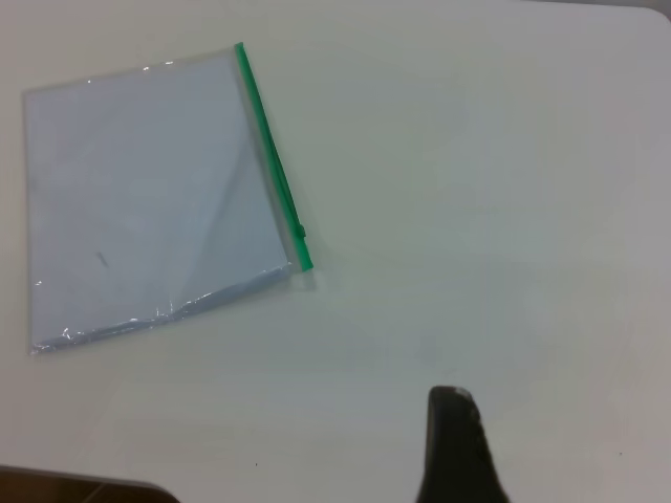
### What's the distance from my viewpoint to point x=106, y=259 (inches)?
21.0

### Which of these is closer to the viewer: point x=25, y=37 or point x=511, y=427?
point x=511, y=427

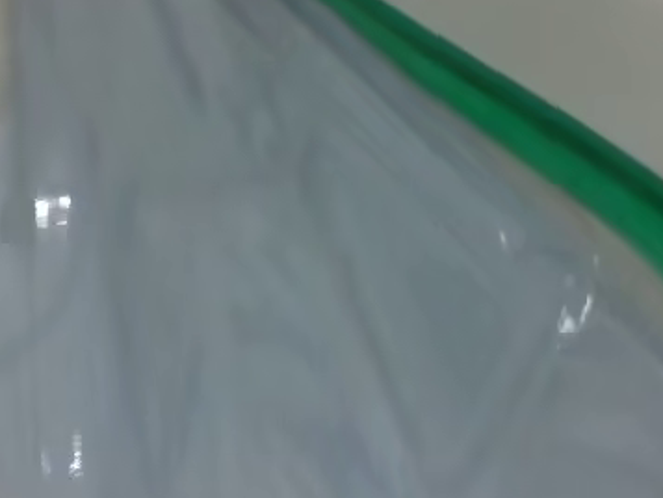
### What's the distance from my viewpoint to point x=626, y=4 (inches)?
12.4

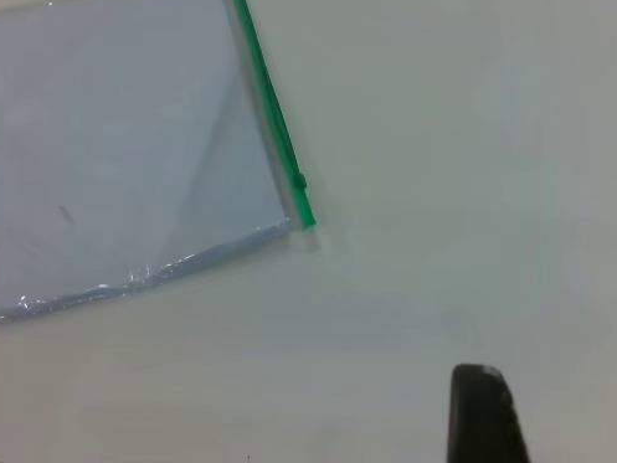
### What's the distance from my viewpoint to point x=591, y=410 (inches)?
17.2

